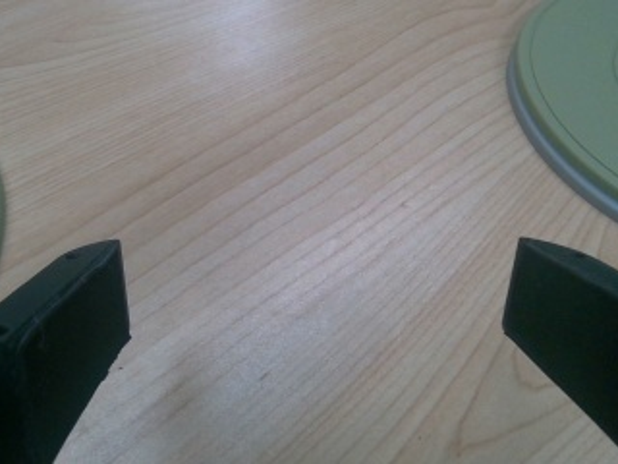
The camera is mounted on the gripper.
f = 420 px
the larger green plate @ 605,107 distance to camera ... 17.9 centimeters
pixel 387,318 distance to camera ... 13.8 centimeters
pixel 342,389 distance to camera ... 12.6 centimeters
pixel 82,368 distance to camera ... 6.9 centimeters
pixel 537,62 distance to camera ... 19.3 centimeters
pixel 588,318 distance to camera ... 7.7 centimeters
